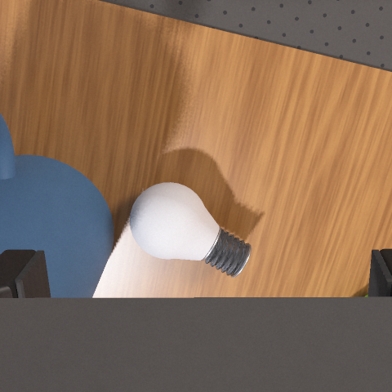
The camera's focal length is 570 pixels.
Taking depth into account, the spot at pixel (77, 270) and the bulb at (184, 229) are 1.8 inches apart.
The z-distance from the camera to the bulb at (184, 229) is 8.9 inches.
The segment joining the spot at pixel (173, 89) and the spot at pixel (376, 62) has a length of 3.4 inches.
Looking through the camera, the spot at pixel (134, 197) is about 10.1 inches away.
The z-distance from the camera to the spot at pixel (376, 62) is 9.1 inches.
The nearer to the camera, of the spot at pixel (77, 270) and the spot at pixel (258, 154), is the spot at pixel (77, 270).
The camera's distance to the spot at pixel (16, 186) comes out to 8.5 inches.
